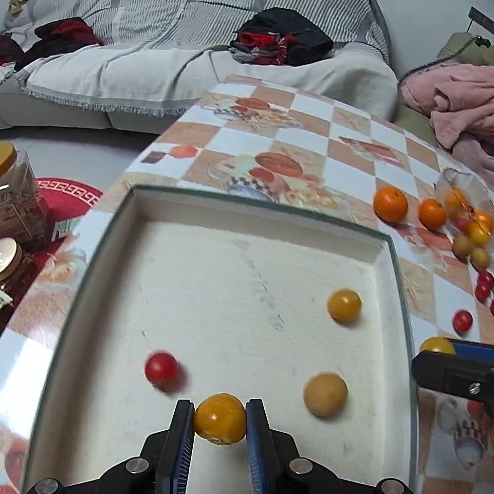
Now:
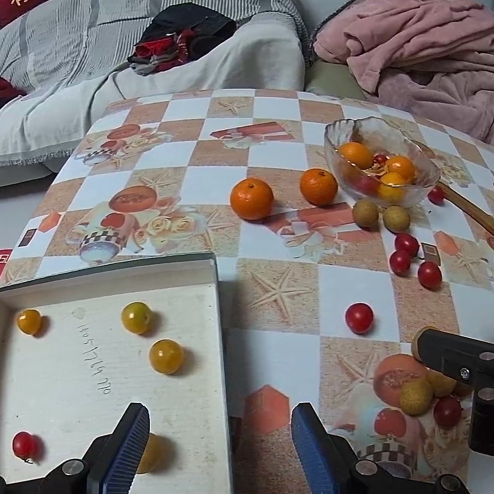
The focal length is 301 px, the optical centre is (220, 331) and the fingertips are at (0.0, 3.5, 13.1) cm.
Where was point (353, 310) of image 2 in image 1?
[461, 314]
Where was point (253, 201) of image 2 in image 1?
[395, 207]
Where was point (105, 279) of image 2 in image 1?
[277, 222]
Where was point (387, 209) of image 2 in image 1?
[475, 249]
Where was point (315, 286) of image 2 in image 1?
[431, 289]
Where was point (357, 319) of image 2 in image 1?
[464, 321]
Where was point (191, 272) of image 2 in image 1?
[359, 244]
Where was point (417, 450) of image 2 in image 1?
[488, 434]
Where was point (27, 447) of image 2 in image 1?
[168, 372]
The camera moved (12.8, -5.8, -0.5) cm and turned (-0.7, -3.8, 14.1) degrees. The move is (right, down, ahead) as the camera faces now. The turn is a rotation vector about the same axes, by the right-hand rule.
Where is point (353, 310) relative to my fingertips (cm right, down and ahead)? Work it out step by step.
In image 1: (461, 314)
Lens distortion: too large to triangulate
Estimated depth ≈ 19.6 cm
Right of the camera ≈ 9.3 cm
Down from the camera ≈ -1.4 cm
Offset = (right, down, depth) - fingertips = (9.3, -1.4, 19.6) - (0.0, 3.5, 13.1) = (9.3, -4.9, 6.5) cm
Between the fingers? no
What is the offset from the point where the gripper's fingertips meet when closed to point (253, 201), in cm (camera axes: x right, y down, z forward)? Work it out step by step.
In image 1: (395, 207)
Lens distortion: too large to triangulate
Estimated depth ≈ 23.3 cm
Right of the camera ≈ 2.8 cm
Down from the camera ≈ -10.8 cm
Offset = (right, down, depth) - fingertips = (2.8, -10.8, 23.3) - (0.0, 3.5, 13.1) = (2.8, -14.3, 10.2) cm
Between the fingers? no
